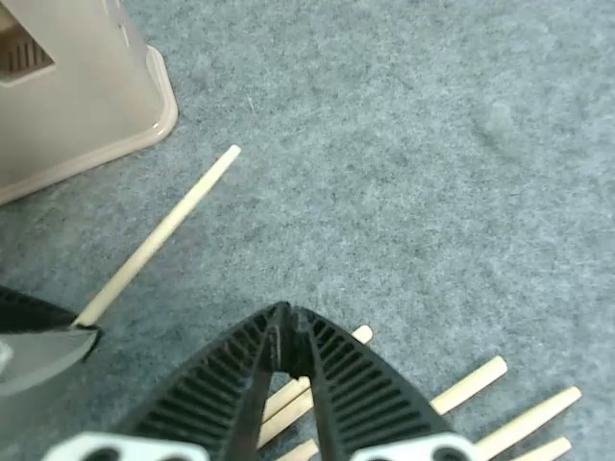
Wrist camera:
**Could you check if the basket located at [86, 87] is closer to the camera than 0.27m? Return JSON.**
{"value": true}

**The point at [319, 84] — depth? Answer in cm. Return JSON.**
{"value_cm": 22.0}

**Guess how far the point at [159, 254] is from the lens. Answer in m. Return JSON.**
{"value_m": 0.189}

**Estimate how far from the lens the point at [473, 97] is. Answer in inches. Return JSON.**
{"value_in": 8.1}

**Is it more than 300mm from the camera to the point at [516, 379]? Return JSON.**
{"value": false}

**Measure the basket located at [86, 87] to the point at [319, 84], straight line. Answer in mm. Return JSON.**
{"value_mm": 106}

